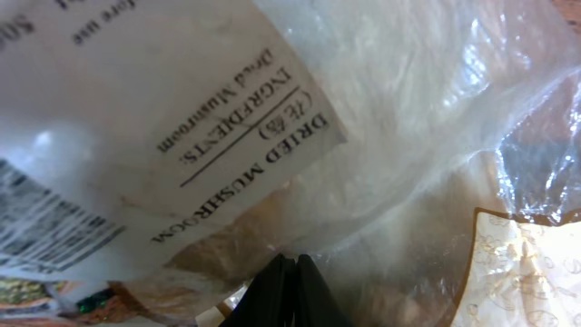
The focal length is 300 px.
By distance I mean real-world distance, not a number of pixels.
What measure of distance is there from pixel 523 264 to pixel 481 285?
0.02 meters

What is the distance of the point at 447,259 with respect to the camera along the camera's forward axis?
10.4cm

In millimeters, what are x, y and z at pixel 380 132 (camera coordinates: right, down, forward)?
(30, -11, 99)

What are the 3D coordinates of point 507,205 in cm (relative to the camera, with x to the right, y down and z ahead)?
(7.6, 1.5, 10.3)

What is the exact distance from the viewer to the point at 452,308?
0.11 meters

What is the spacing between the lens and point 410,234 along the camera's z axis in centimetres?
10.5

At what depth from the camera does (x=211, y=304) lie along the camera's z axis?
0.10m

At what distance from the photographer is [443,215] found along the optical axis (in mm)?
104

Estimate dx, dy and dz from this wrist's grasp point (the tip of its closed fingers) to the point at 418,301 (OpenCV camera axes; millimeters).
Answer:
(47, 16, 10)

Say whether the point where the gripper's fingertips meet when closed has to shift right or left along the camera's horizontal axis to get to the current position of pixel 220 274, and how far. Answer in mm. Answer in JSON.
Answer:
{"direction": "left", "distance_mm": 23}

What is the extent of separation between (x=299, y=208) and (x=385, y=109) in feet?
0.14

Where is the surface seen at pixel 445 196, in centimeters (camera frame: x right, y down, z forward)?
(5.5, 1.2, 10.5)

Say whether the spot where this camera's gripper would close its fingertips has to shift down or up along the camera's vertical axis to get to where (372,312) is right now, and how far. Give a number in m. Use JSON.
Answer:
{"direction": "down", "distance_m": 0.020}

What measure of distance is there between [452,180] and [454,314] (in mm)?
49

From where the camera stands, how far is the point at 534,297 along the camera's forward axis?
4.14 inches

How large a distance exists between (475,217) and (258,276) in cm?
7.9

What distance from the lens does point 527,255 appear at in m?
0.10

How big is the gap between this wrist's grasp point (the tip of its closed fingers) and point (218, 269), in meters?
0.02

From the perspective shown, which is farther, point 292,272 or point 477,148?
point 477,148

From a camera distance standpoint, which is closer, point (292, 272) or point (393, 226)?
point (292, 272)

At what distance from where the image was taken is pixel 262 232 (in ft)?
0.33

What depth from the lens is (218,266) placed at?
97 mm

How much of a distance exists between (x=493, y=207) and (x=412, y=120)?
4.3cm

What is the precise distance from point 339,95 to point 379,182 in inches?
1.27

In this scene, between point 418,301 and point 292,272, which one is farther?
point 418,301
